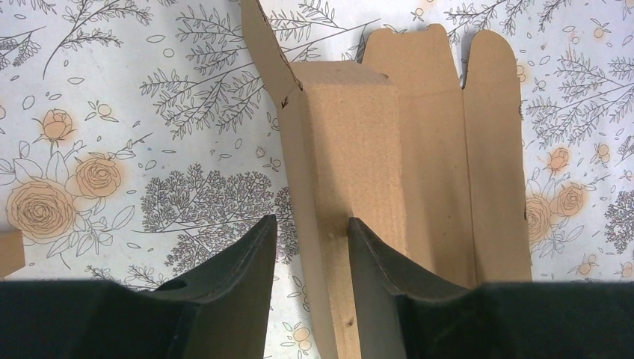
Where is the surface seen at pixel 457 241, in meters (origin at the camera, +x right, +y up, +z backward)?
(0.113, -0.047, -0.261)

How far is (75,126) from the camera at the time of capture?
20.3 cm

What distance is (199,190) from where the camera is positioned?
0.221 meters

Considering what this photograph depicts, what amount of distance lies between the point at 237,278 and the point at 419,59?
0.215m

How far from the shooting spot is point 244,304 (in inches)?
3.22

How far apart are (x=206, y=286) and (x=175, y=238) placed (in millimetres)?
168

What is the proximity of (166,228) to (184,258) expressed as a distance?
0.025 meters

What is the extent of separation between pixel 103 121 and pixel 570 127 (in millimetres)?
357

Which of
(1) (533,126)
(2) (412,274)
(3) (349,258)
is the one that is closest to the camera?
(2) (412,274)

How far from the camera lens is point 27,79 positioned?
195mm

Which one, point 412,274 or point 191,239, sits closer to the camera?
point 412,274

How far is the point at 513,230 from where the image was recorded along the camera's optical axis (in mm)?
270

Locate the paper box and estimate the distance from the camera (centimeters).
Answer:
[351, 149], 14.6 centimeters

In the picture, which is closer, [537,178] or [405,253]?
[405,253]

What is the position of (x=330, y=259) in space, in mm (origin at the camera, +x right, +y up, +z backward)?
(6, -36, -151)

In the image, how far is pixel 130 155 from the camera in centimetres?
21.1

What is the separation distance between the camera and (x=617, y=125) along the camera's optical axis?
275 mm

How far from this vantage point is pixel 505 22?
0.246 metres
